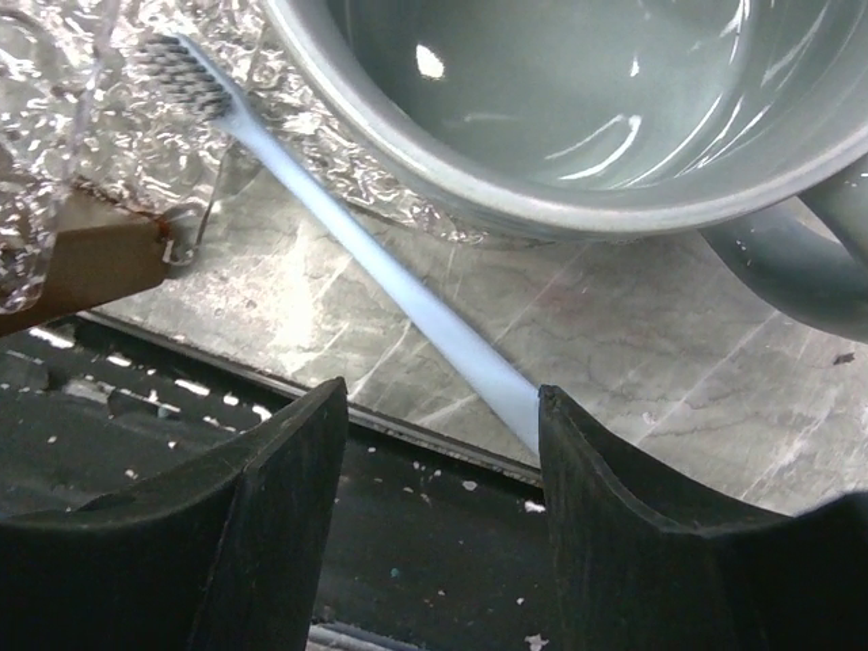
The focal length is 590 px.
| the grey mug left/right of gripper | right |
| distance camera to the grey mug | 0.15 m |
